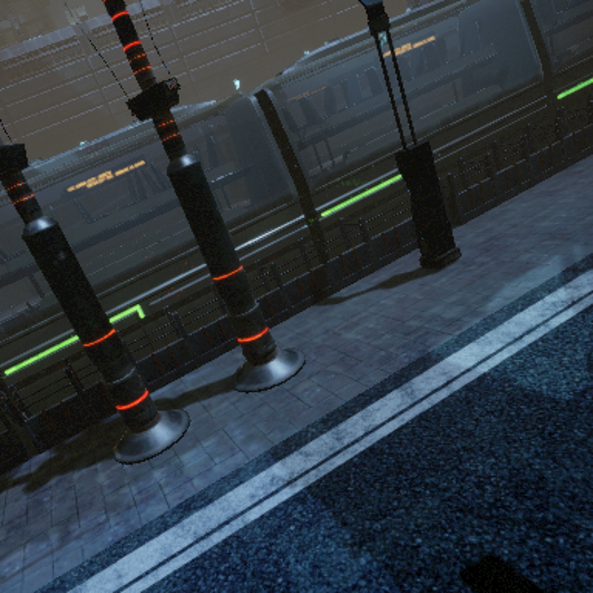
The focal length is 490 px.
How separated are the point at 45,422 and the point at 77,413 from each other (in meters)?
0.63

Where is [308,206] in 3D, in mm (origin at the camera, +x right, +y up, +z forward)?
(211, 2254, 12993)

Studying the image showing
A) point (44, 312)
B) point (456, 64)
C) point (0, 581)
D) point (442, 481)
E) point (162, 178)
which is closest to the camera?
point (442, 481)

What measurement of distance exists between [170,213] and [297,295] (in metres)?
8.58

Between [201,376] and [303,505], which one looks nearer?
[303,505]

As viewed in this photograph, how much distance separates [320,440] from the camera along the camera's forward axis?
660cm

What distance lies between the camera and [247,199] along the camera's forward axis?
62.3 ft

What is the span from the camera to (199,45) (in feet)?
113

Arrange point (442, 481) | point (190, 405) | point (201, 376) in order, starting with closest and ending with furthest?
point (442, 481) → point (190, 405) → point (201, 376)

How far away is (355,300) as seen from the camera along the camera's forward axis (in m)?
10.8

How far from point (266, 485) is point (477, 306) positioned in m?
4.80

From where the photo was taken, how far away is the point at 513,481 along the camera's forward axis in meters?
5.05

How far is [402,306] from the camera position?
9.74 metres

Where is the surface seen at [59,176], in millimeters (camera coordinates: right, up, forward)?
(-8309, 4153, 16688)

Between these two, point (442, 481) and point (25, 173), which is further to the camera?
point (25, 173)

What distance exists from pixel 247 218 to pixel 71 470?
8.86m

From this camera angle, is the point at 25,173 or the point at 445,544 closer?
the point at 445,544

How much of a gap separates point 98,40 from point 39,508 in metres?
32.6

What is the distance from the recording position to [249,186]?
1438cm

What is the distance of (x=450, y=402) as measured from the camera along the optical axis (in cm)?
653

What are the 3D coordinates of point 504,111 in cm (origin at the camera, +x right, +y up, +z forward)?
(562, 504, 1513)

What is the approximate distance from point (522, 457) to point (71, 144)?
109 ft

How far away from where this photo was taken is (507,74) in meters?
16.2
